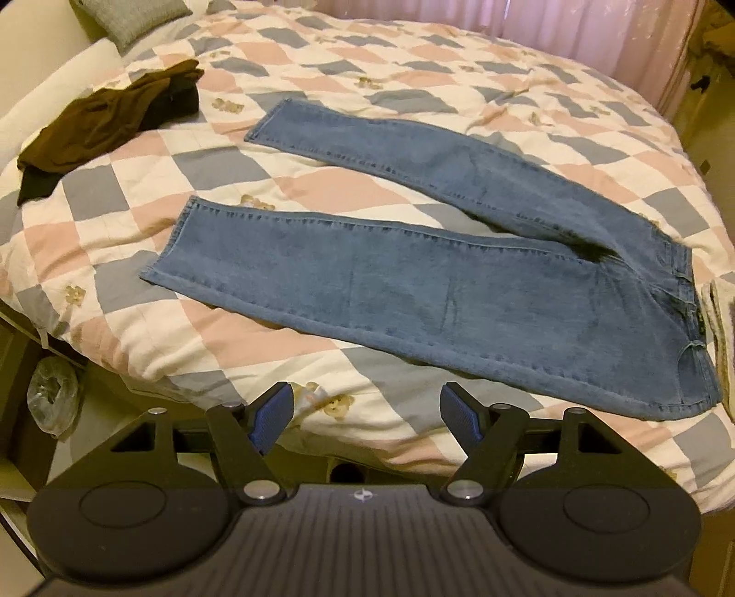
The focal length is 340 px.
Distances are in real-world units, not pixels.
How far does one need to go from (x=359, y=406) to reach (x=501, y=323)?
0.643 ft

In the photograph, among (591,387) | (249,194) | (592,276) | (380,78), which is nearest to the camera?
(591,387)

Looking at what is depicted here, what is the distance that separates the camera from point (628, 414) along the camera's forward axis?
0.327m

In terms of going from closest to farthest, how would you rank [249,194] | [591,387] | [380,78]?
1. [591,387]
2. [249,194]
3. [380,78]

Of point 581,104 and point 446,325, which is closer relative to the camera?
point 446,325

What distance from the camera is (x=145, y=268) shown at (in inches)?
16.89

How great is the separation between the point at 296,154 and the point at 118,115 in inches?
15.22

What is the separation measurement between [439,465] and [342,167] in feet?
1.534

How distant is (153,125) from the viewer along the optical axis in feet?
1.701

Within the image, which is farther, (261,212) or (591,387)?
(261,212)

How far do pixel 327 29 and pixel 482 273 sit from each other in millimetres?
1108

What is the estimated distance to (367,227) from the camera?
0.442m

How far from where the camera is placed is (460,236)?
0.452 m

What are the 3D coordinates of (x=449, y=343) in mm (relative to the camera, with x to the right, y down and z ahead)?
(95, 37, 375)

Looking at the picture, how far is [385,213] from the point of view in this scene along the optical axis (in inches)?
18.41

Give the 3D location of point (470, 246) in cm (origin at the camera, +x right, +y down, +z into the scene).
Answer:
(14.5, -8.7, 44.7)

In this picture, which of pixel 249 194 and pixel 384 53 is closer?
pixel 249 194

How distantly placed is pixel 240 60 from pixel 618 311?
3.316 ft

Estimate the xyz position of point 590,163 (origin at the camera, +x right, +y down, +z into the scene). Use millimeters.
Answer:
(499, -325, 584)

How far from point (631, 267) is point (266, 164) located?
63.0 cm

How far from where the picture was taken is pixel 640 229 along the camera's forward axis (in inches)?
19.82

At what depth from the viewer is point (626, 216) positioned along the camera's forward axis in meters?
0.517

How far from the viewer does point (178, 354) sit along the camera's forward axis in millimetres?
370
